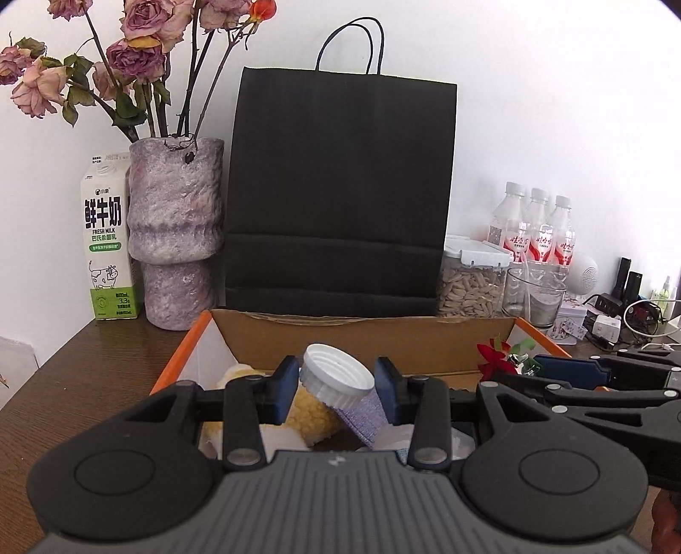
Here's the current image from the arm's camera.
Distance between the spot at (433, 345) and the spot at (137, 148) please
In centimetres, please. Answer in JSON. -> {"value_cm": 39.8}
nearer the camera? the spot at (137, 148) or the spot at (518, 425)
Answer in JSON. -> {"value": "spot at (518, 425)"}
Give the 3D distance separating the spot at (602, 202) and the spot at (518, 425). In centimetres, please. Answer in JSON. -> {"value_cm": 69.8}
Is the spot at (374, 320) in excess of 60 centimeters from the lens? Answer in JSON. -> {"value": false}
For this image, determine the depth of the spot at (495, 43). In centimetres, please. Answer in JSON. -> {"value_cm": 37.5}
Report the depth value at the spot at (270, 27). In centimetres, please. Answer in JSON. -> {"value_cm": 35.0}
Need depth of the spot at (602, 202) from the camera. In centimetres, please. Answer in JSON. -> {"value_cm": 48.2}
